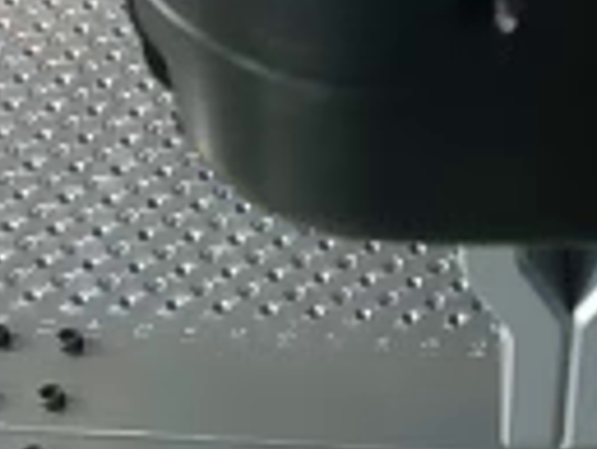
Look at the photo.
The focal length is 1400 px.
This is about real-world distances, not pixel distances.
The estimated distance from point (x=395, y=340) to point (x=437, y=293) is 1.2 inches.
Point (x=118, y=381) sits 22.5 inches from the camera.
Between point (x=395, y=340) and point (x=48, y=48), the more distant from the lens is point (x=48, y=48).
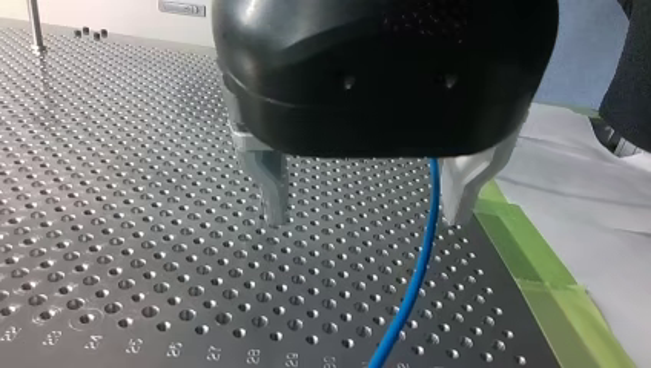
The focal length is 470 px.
The estimated distance from point (x=528, y=203) to point (x=579, y=42) is 29.6 inches.
Point (x=22, y=149) sits 15.5 inches from the camera.
Between point (x=128, y=341) and point (x=579, y=42), the more distant from the lens is point (x=579, y=42).
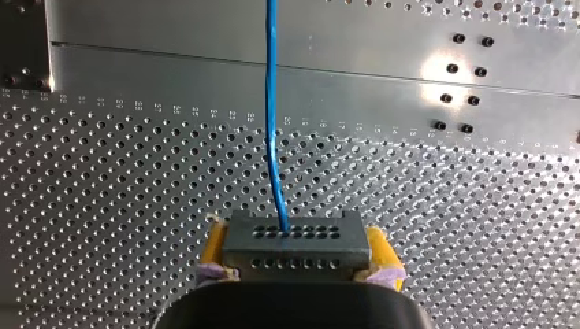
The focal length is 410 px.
The estimated distance from point (x=479, y=87) to point (x=512, y=170) is 4.1 inches.
Point (x=467, y=240) sits 19.4 inches from the camera.
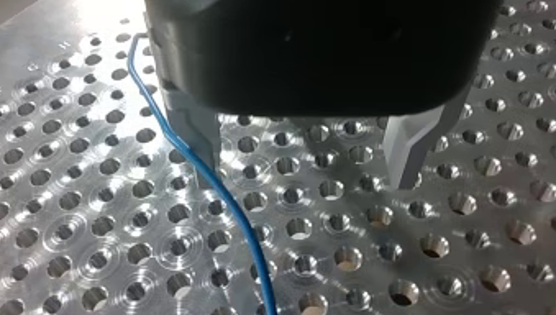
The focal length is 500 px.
The estimated distance from point (x=548, y=192) to point (x=396, y=223) is 2.1 inches.
Point (x=200, y=176) sits 7.6 inches from the camera.
